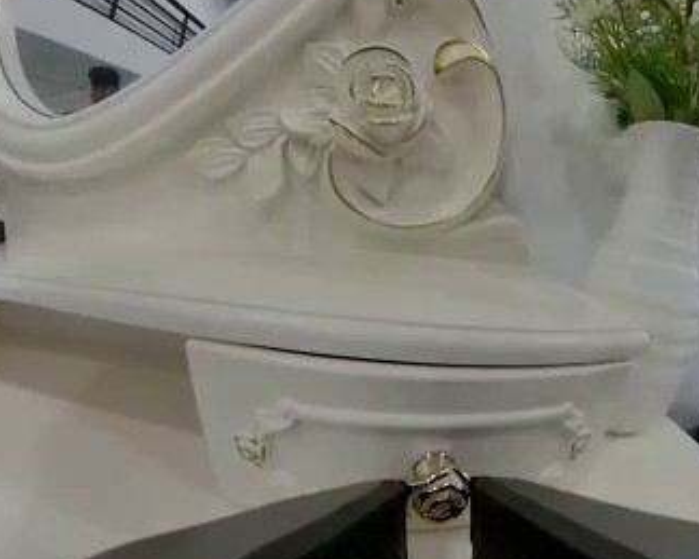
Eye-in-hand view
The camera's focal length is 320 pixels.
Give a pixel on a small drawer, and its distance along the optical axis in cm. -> 391,402, 10.1 cm
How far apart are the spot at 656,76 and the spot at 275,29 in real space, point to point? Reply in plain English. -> approx 23.3 cm
